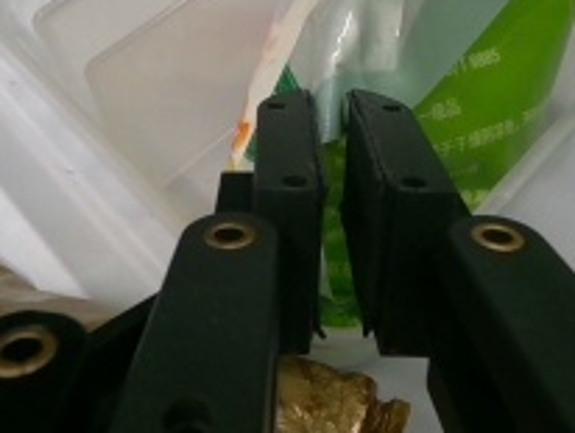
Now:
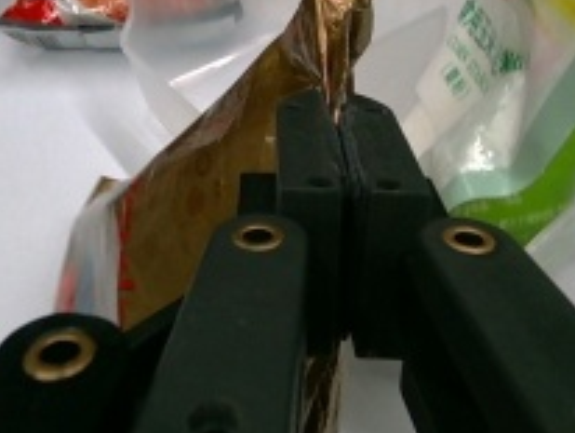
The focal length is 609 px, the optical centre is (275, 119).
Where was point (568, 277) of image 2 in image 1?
[538, 200]
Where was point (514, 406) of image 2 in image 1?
on the gripper
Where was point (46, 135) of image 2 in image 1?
out of view
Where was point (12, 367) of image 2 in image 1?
on the gripper
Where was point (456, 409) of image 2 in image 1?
on the gripper
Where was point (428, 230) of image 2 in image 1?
on the gripper
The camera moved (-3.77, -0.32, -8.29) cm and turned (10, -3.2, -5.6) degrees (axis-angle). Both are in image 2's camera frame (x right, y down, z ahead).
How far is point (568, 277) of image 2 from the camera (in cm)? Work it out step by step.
In image 1: (538, 200)
Lens distortion: small
Without the rotation = (538, 200) rotated by (-10, 3.2, 5.6) degrees = (577, 345)
Shift in y = 345 - 277 = 68 px
Pixels from centre = 345 - 119 = 226 px
Depth = (focal length · move down - pixels from centre · move ahead) / shift = (609 · (-0.32) - 226 · (-8.29)) / 68 = (-194.88 - (-1873.54)) / 68 = 1678.66 / 68 = 24.7 cm
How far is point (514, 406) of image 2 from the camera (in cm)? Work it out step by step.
In image 1: it moves with the camera, so can't triangulate
Depth by eye ≈ 5.0 cm
